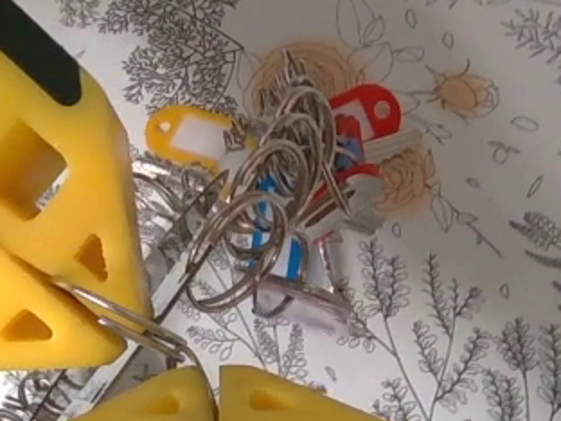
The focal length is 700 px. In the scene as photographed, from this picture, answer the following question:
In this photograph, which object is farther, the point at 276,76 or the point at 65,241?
the point at 276,76

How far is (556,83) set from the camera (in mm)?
247

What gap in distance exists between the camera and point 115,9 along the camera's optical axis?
0.270 metres

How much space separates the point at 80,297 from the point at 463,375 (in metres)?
0.161

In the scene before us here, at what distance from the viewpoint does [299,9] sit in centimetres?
26.3

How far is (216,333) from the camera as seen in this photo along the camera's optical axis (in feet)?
0.780

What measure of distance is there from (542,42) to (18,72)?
0.210m

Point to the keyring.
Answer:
(115, 315)

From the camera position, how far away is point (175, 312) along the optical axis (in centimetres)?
24.0

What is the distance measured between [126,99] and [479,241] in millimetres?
134

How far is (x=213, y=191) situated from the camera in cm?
24.6

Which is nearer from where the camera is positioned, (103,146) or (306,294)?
(103,146)

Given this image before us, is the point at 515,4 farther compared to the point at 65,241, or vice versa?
the point at 515,4

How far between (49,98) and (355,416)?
2.15 inches

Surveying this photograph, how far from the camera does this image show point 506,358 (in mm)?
229

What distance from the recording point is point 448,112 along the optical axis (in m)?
0.248

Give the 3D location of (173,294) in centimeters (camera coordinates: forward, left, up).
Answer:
(24.1, 3.7, -2.8)

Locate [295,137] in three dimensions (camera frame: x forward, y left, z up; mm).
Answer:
(239, -5, 25)
